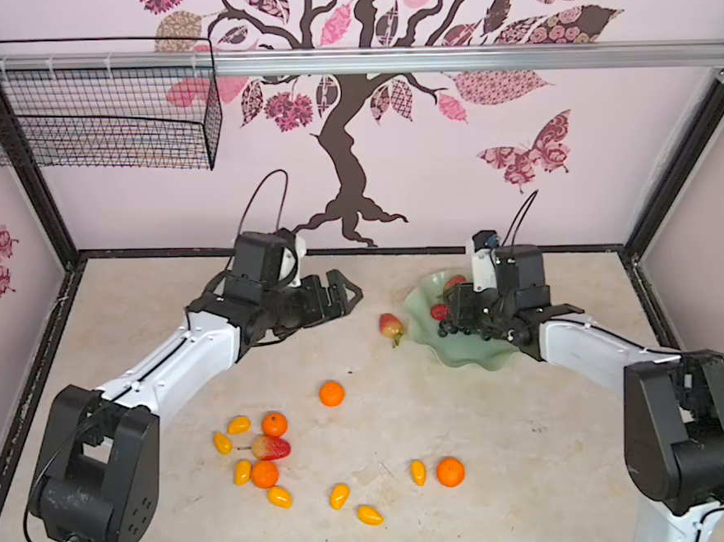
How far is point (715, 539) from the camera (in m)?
0.874
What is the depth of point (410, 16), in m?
0.909
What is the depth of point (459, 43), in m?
0.948
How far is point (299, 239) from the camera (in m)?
1.250
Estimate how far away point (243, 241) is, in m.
0.722
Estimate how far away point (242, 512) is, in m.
0.900
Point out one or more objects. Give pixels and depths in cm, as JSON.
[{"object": "orange at centre back", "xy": [332, 393], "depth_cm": 99.4}, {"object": "orange front right", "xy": [449, 470], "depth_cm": 91.3}, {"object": "orange bottom of cluster", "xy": [265, 474], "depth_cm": 90.6}, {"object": "black wire basket", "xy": [82, 104], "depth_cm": 95.8}]
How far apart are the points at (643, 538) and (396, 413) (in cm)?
44.5
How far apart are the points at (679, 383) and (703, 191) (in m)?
0.695
